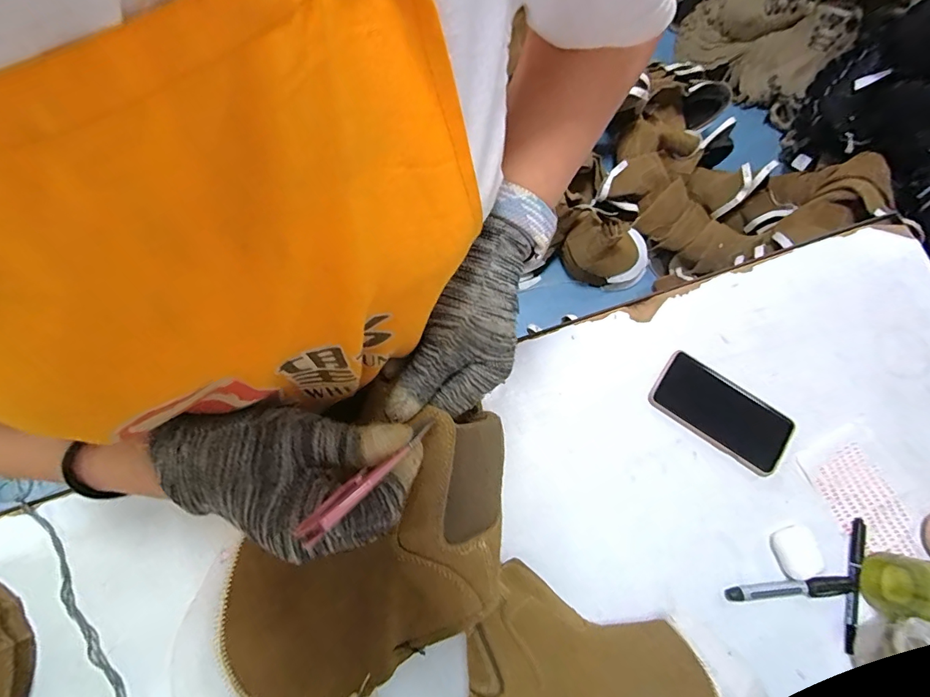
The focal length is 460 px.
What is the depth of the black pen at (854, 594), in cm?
51.4
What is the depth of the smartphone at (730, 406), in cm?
55.1
